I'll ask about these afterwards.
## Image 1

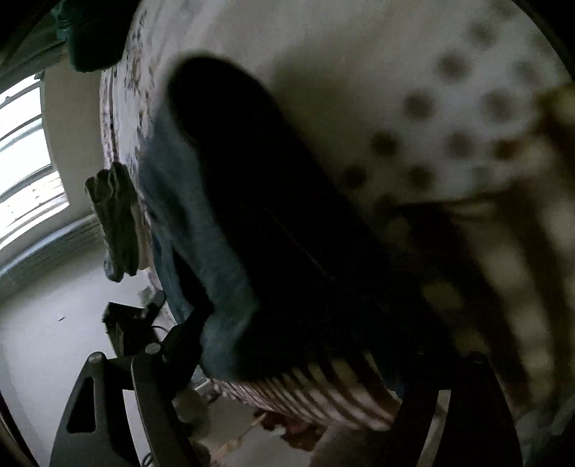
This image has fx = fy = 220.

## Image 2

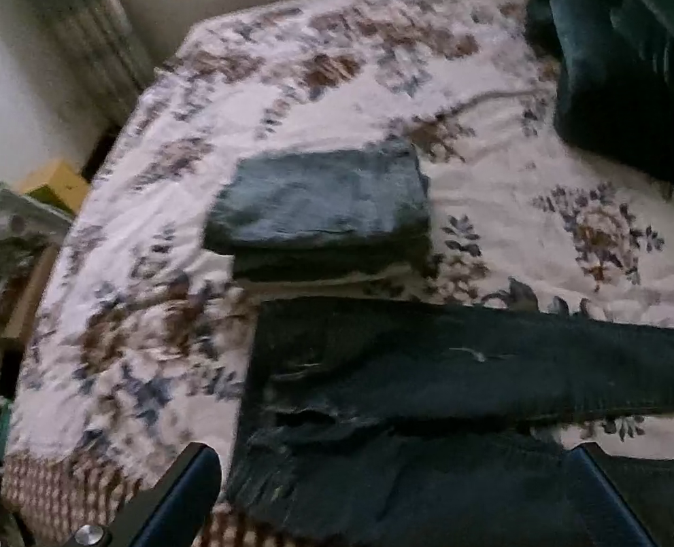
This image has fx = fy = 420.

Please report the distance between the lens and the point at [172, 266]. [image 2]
0.756 meters
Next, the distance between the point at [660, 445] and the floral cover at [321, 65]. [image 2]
1.111 meters
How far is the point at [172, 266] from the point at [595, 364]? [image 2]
0.739 meters
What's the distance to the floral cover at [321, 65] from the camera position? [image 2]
1.019 meters
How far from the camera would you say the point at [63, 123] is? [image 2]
1.727 meters
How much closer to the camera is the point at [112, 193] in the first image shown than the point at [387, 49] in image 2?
0.502 meters
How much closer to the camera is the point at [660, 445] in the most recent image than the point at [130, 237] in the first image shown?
0.176 meters
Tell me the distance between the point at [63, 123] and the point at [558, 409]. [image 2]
2.349 meters
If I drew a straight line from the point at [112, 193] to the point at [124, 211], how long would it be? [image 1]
0.072 meters
